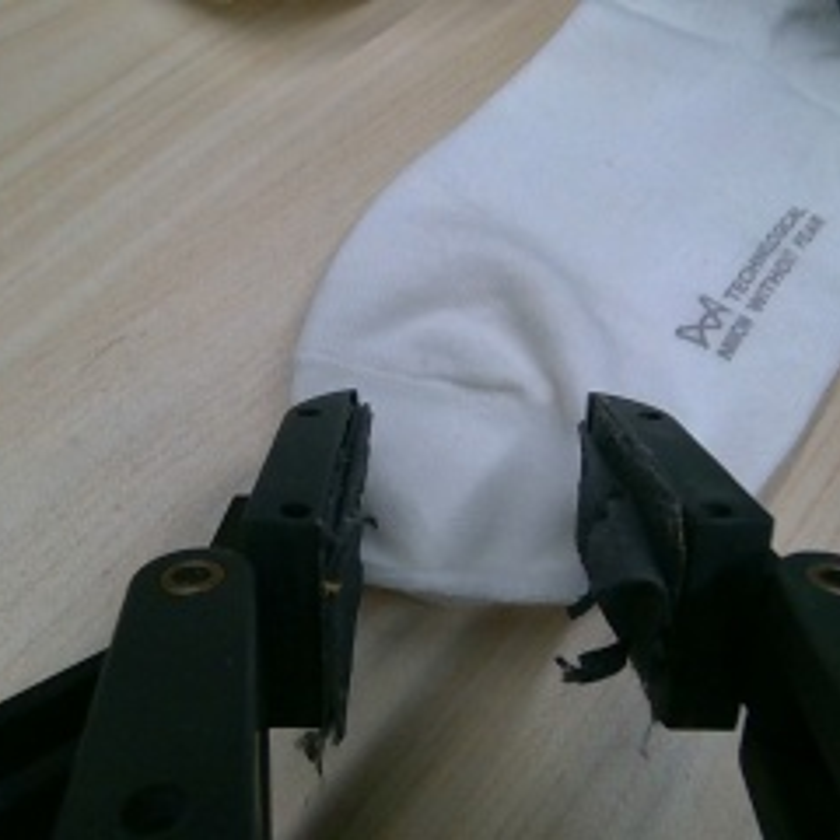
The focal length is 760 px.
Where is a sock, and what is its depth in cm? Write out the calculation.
Location: (614, 264)
Edges: (458, 131), (817, 399)
Span in the image = sqrt((817 - 458)^2 + (399 - 131)^2) = 448 px
Actual span: about 8.1 cm
Depth = focal length * actual span / span in the image = 760 * 8.1 / 448 = 13.7 cm
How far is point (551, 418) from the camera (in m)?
0.106
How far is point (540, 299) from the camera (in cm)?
11.4
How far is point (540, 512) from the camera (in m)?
0.100
